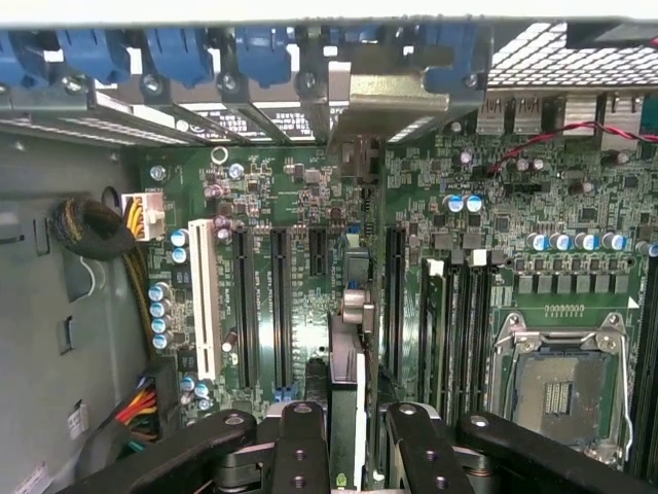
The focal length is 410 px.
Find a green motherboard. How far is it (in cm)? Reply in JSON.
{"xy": [433, 196], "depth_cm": 21.4}
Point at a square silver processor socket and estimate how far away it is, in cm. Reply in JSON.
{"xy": [560, 387], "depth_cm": 22.9}
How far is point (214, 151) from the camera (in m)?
0.211
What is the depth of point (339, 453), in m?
0.129
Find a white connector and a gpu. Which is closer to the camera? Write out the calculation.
White connector: pixel (211, 300), depth ≈ 21.3 cm
Gpu: pixel (348, 360), depth ≈ 13.8 cm
Depths: 13.8 < 21.3
Closer: gpu
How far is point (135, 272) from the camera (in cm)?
21.5
